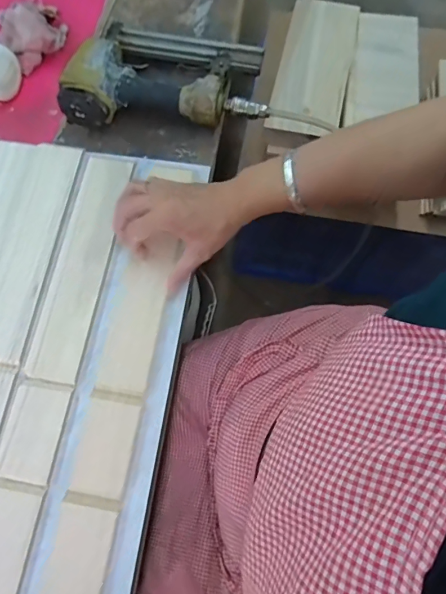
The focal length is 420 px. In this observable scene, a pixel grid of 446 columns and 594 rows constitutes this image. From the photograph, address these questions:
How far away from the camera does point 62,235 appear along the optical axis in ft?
1.607

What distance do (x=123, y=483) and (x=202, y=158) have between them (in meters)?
0.385

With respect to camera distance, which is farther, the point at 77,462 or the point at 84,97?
the point at 84,97

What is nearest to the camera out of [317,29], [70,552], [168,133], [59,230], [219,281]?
[70,552]

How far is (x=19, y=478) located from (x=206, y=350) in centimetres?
24.7

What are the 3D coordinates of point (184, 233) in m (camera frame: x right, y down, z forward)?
(-0.039, -0.066, 0.438)

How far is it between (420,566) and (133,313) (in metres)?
0.366

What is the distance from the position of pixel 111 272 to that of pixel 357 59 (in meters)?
0.555

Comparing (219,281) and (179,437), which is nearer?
(179,437)

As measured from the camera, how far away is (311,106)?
2.181 feet

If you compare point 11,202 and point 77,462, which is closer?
point 77,462

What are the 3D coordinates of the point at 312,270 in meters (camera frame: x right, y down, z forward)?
(0.229, -0.067, 1.076)

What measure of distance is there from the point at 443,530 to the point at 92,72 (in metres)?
0.556

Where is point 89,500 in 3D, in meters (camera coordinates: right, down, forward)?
(-0.130, 0.199, 0.411)

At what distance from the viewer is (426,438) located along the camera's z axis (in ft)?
0.547

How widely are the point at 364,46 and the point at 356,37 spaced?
22mm

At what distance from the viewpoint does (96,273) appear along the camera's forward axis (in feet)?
1.570

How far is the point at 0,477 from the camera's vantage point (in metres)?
0.417

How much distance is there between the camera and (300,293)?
1165 millimetres

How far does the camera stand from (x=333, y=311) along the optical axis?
500 mm

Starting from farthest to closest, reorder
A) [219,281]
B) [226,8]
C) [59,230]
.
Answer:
[219,281], [226,8], [59,230]

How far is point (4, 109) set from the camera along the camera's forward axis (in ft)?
1.881

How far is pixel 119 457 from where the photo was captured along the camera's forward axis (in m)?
0.423
